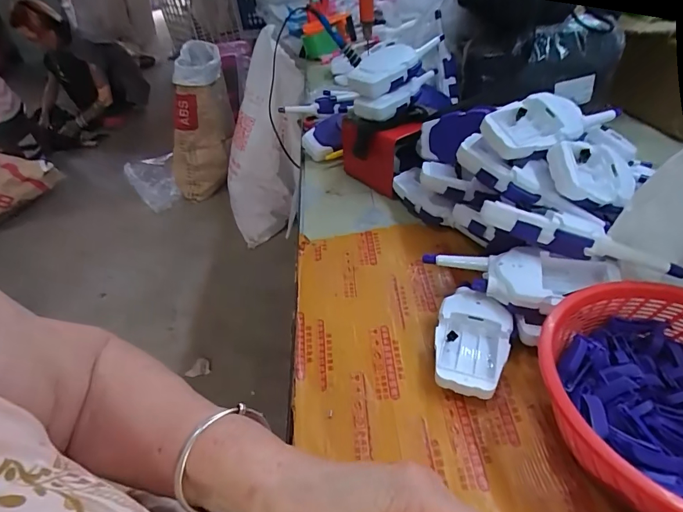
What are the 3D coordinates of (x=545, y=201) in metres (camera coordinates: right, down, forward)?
(0.202, -0.054, 0.403)

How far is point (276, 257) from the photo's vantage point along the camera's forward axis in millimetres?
1624

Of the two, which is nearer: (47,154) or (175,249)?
(175,249)

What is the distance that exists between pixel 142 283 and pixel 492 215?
5.859ft

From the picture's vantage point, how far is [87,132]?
2289 mm

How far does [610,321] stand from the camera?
0.340 meters

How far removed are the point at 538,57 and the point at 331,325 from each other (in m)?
0.474

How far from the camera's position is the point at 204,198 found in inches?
73.80

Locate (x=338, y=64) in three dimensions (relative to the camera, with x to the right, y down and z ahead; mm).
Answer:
(-6, -443, 942)

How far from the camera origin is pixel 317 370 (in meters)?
0.382

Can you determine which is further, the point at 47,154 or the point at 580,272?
the point at 47,154

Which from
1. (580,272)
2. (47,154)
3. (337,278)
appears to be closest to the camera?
(580,272)

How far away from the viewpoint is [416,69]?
56.4cm

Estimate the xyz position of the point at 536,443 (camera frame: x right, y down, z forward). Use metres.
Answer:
(0.152, 0.146, 0.316)

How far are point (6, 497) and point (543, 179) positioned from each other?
0.441 m

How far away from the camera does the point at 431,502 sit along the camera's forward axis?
192 mm

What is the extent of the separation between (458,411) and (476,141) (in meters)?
0.275

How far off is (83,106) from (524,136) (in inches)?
101.17

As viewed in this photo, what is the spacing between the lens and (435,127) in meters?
0.523

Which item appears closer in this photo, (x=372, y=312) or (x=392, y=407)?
(x=392, y=407)

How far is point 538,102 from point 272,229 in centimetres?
128.8

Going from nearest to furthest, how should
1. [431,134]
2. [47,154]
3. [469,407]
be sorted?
[469,407] < [431,134] < [47,154]

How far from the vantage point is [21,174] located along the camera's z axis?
60.82 inches
